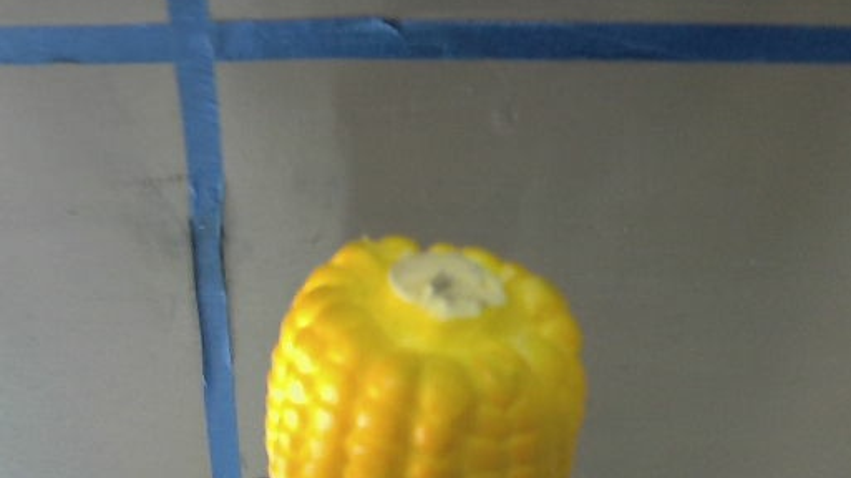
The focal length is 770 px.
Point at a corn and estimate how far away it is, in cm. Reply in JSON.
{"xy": [428, 387], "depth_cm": 10.8}
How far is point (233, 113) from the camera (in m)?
0.188
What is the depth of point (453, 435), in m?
0.108
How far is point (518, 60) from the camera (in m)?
0.183
